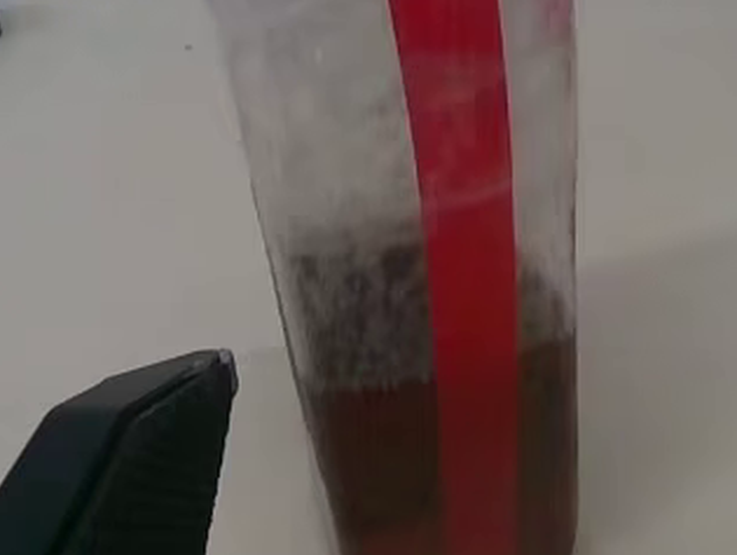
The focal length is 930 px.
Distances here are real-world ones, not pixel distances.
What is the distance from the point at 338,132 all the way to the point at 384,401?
42 mm

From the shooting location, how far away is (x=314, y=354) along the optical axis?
137 millimetres

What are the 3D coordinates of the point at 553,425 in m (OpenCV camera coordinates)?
(0.030, 0.024, 0.148)

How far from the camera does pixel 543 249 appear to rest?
5.20 inches

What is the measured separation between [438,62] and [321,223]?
1.05 inches

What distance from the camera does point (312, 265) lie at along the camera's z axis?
13.0cm

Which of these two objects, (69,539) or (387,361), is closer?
(69,539)

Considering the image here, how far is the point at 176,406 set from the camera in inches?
3.47

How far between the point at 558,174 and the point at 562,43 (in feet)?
0.06

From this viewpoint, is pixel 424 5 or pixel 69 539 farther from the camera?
pixel 424 5

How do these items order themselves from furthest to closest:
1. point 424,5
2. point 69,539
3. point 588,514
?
point 588,514
point 424,5
point 69,539

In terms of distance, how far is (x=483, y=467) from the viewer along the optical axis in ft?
0.48

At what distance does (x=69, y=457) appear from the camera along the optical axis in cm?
7.5

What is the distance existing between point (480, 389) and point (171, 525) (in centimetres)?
6.5

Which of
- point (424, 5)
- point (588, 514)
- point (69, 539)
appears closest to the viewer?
point (69, 539)

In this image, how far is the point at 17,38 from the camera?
47.4 centimetres

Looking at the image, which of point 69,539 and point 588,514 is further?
point 588,514

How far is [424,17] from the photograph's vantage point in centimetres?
11.6

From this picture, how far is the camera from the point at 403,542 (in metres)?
0.15

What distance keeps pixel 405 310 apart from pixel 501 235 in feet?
0.06

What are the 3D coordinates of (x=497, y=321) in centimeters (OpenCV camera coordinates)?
(1.9, 0.7, 13.5)

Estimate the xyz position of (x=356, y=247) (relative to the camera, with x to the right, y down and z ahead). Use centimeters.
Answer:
(-0.1, -0.4, 12.8)
